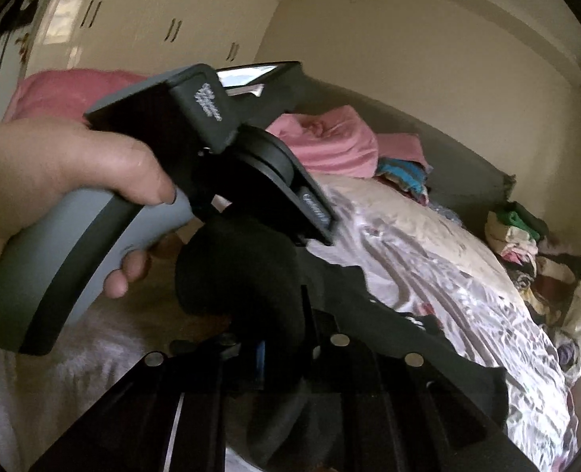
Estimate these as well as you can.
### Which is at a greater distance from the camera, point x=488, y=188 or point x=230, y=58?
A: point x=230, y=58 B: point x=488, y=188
A: point x=230, y=58

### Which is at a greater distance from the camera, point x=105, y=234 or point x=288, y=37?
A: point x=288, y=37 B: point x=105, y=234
A: point x=288, y=37

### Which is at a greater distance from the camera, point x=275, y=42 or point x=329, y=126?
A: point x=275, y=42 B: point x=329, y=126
A: point x=275, y=42

